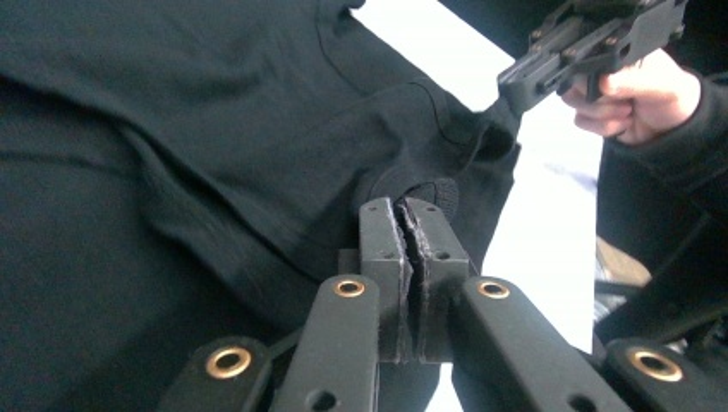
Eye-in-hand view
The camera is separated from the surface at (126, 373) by 11.7 centimetres.
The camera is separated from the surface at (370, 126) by 25.6 centimetres.
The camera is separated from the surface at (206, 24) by 24.6 centimetres.
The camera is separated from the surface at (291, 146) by 21.2 centimetres.
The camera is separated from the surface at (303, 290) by 16.6 centimetres.
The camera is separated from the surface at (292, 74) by 25.8 centimetres.
